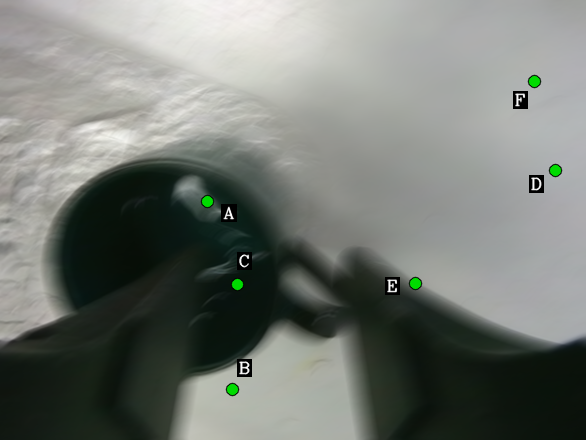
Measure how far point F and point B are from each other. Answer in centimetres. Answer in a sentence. I'd say 25.0 centimetres.
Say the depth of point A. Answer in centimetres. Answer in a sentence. That's 23.6 centimetres.
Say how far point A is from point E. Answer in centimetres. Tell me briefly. Looks like 12.8 centimetres.
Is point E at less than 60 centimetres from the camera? yes
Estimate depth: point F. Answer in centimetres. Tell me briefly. Approximately 21.9 centimetres.
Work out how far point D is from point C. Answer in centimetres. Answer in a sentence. My estimate is 17.9 centimetres.
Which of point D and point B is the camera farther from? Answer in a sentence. My answer is point B.
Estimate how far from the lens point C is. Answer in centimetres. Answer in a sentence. That's 21.9 centimetres.
